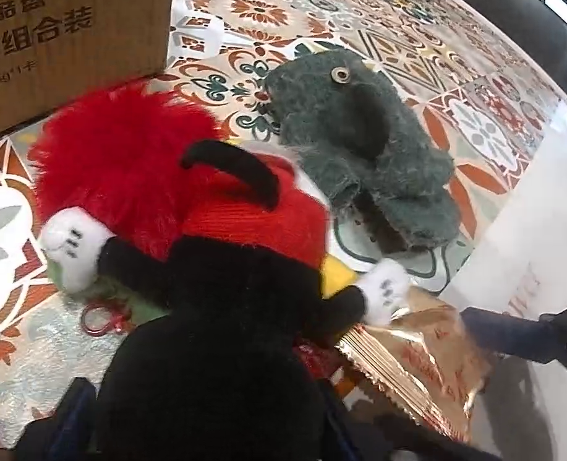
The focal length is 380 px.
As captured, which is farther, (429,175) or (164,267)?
(429,175)

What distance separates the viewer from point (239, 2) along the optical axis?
0.30m

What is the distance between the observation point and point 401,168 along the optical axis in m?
0.16

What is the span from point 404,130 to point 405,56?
0.23 metres

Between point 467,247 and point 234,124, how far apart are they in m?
0.15

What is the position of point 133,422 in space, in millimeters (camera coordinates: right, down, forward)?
(-33, 43, 73)

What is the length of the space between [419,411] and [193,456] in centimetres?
8.4

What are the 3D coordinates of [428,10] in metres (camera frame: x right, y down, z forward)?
(0.234, -0.332, 0.476)

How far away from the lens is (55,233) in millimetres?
98

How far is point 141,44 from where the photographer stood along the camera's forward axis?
0.18 metres

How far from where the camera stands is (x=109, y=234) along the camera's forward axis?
10.4 centimetres

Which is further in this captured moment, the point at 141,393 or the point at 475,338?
the point at 475,338

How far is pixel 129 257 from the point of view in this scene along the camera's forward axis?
10.1 cm

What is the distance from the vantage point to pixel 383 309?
12.6 centimetres

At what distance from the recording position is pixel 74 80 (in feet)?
0.55

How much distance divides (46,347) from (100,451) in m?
0.06

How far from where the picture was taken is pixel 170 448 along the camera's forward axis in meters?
0.07

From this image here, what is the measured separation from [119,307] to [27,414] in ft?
0.18

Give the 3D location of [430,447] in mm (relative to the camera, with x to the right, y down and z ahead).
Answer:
(50, 64, 99)

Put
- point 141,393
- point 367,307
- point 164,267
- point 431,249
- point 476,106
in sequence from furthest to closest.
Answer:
point 476,106 → point 431,249 → point 367,307 → point 164,267 → point 141,393

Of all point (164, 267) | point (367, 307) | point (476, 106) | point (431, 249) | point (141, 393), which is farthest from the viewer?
point (476, 106)

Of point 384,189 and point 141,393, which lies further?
point 384,189

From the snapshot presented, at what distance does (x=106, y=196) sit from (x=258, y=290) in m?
0.05
